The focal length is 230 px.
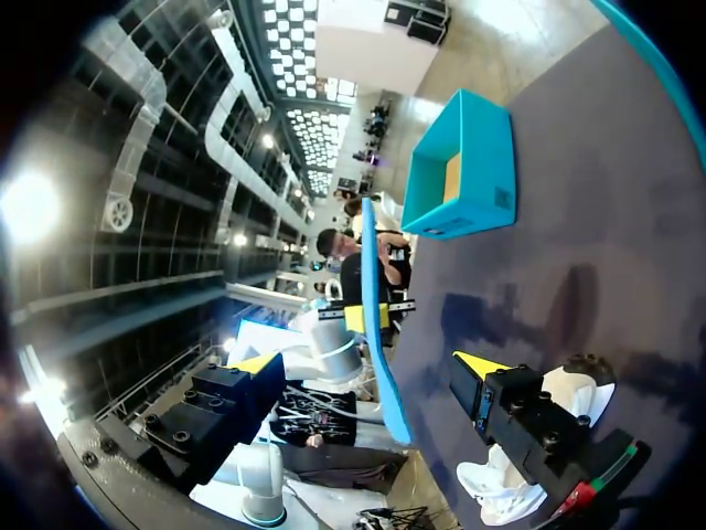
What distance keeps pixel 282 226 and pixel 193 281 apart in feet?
12.451

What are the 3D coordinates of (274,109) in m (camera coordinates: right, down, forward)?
(-3.289, -5.619, 6.148)

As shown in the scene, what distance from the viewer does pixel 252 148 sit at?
591.6 centimetres

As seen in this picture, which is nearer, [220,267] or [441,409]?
[441,409]

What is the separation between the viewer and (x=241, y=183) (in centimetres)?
604.3

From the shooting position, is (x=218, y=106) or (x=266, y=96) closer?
(x=218, y=106)

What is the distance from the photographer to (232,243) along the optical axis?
6.456 meters

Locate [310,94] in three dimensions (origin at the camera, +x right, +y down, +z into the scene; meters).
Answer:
(-1.845, -5.613, 5.623)

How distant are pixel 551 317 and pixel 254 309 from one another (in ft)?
25.960

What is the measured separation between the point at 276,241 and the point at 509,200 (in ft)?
26.654

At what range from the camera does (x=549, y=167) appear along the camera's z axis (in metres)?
0.288

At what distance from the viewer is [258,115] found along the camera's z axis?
542.2 centimetres

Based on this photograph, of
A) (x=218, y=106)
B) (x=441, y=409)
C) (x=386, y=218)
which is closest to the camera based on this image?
(x=441, y=409)

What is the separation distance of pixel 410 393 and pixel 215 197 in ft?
22.798

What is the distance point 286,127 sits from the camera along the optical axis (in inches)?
266.51

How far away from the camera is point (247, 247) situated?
23.442ft

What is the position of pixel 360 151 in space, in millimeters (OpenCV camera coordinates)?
(-284, -3973, 6995)

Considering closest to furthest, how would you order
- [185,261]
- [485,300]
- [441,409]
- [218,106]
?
1. [485,300]
2. [441,409]
3. [218,106]
4. [185,261]

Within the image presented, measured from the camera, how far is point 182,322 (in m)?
4.624

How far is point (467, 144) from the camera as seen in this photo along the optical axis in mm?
366

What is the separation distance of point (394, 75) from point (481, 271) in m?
6.080

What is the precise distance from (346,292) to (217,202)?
7.038m

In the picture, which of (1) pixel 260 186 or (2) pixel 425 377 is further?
(1) pixel 260 186
